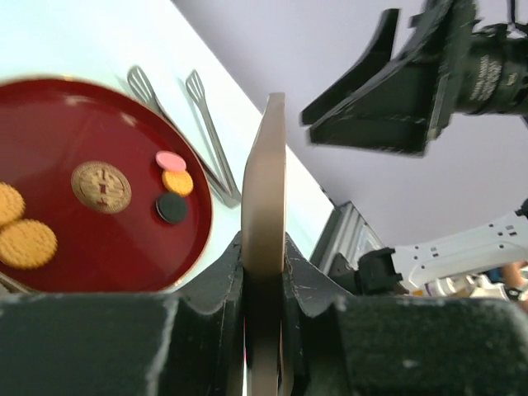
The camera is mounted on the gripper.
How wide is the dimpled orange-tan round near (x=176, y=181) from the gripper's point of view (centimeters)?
The dimpled orange-tan round near (x=176, y=181) has a width of 4.6 centimeters.

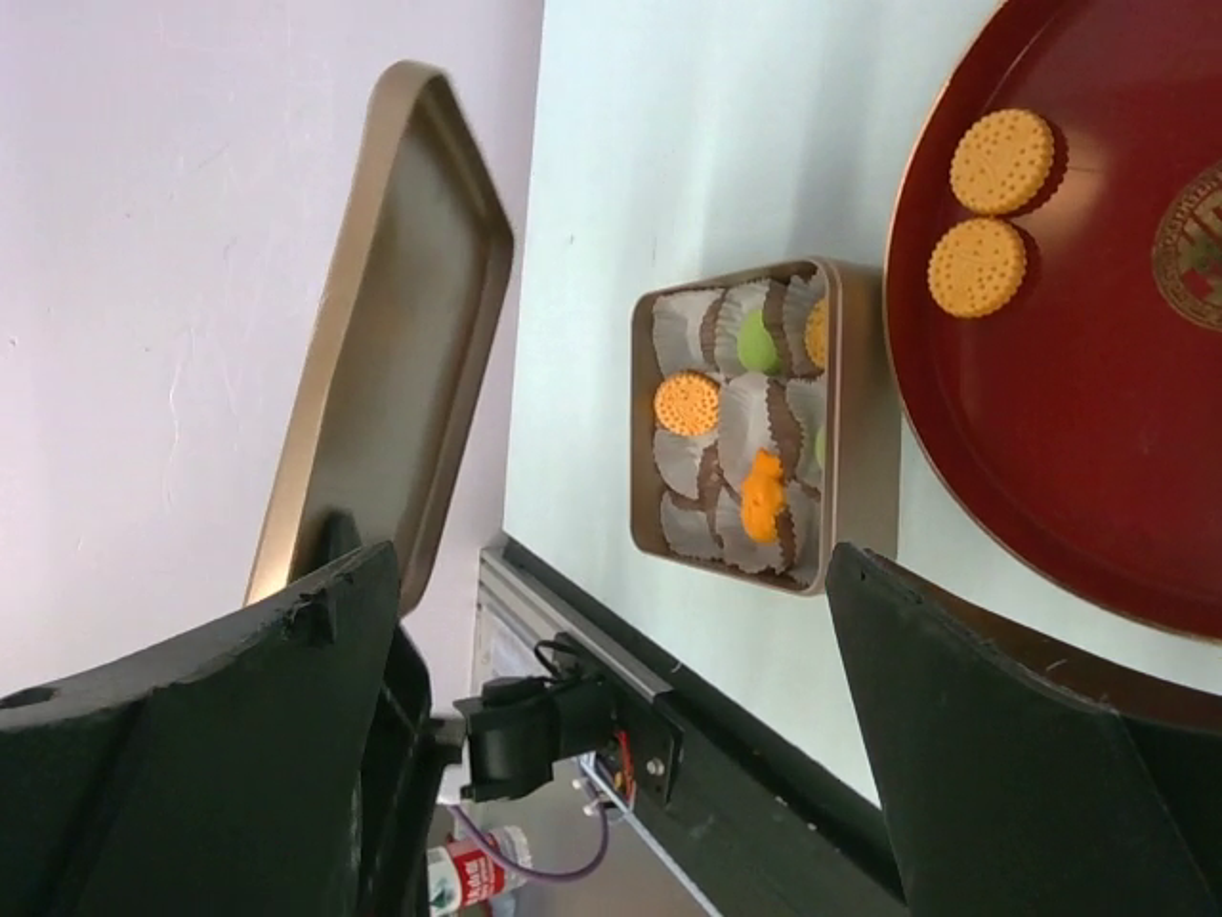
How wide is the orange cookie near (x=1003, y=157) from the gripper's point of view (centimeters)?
The orange cookie near (x=1003, y=157) has a width of 4.6 centimeters.

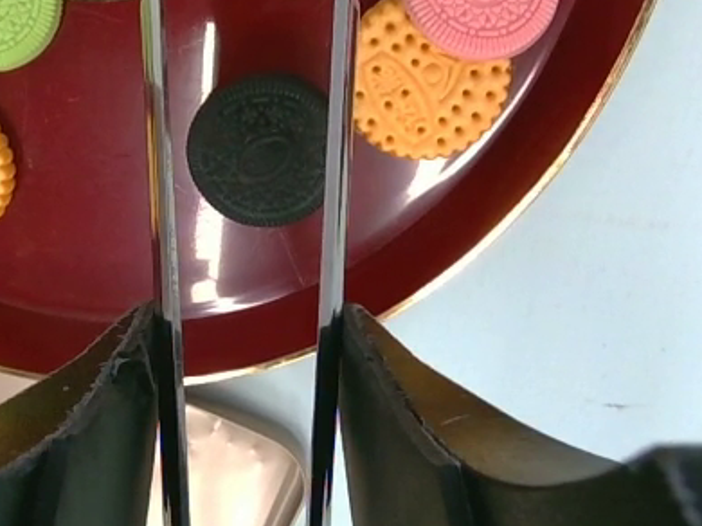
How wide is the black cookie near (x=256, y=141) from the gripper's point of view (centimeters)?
The black cookie near (x=256, y=141) has a width of 4.0 centimeters.

